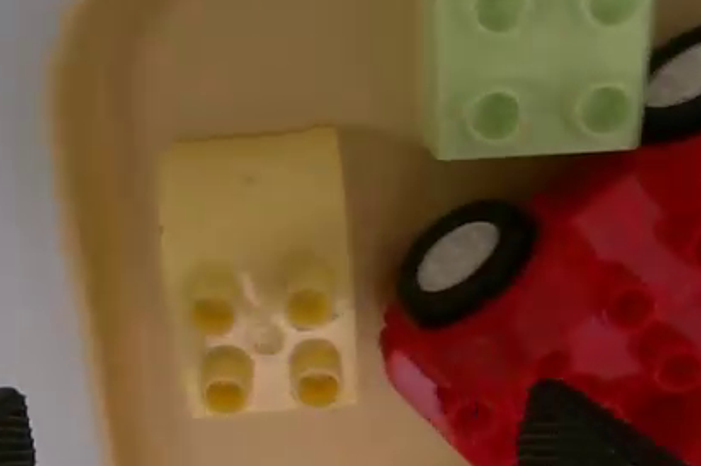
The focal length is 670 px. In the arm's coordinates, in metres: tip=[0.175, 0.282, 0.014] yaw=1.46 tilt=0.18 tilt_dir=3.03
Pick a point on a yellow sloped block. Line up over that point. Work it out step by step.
Yellow sloped block: at (261, 272)
Spot straight below the gripper: (277, 351)
Error right in the image: about -0.003 m
Error up in the image: about 0.015 m
Image right, in the arm's axes = (cos(yaw), sin(yaw)) = (cos(1.46), sin(1.46)) = (0.111, 0.994)
Image up, in the arm's axes = (-sin(yaw), cos(yaw)) = (-0.994, 0.111)
Move = error right * image right + error up * image up = -0.003 * (0.111, 0.994) + 0.015 * (-0.994, 0.111) = (-0.015, -0.001) m
New position = tip + move = (0.175, 0.282) + (-0.015, -0.001) = (0.160, 0.281) m
Distance to move = sqrt((-0.015)^2 + (-0.001)^2) = 0.015 m
Lined up before the move (within 0.02 m)? 0.015 < 0.02, so yes
